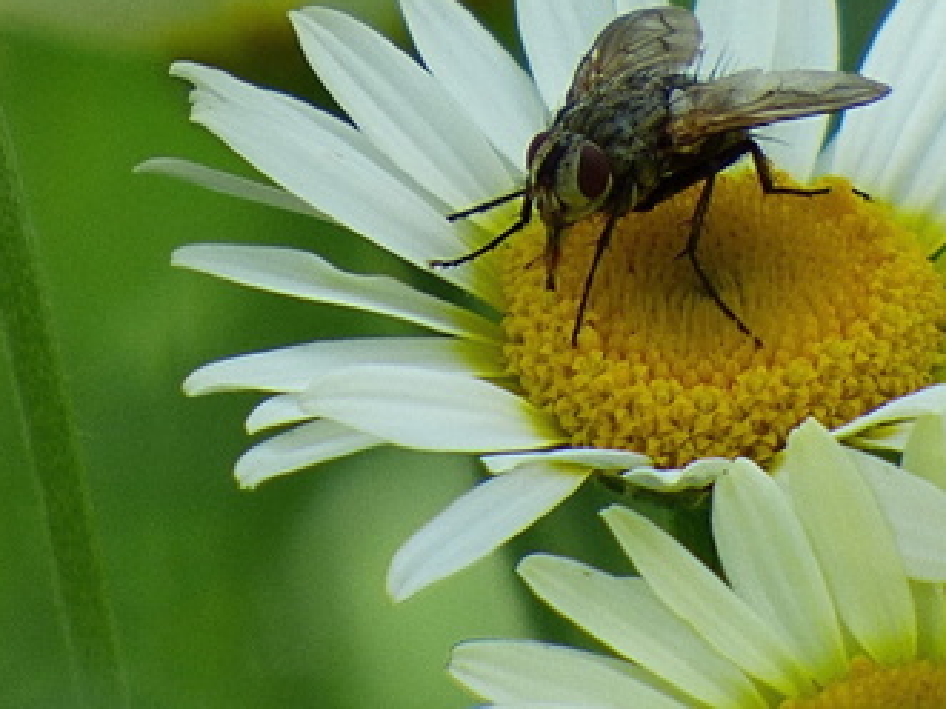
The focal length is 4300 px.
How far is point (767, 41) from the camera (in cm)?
14.0
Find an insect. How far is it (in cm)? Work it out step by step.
Pixel: (655, 138)
Edge pixels: (438, 264), (855, 75)
Size in pixels = √((855 − 438)² + (264 − 75)²) = 458 px
Physical size ≈ 1.5 cm
Depth = focal length × physical size ÷ size in pixels = 4300 × 1.5 ÷ 458 = 14.1 cm
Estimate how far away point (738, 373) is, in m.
0.131
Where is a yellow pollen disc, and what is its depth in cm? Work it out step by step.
Pixel: (693, 350)
Edge pixels: (510, 350), (944, 293)
Size in pixels = √((944 − 510)² + (350 − 293)²) = 438 px
Physical size ≈ 1.3 cm
Depth = focal length × physical size ÷ size in pixels = 4300 × 1.3 ÷ 438 = 12.8 cm
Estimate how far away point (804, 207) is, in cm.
13.9
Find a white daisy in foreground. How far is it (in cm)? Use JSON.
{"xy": [781, 264], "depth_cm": 13.4}
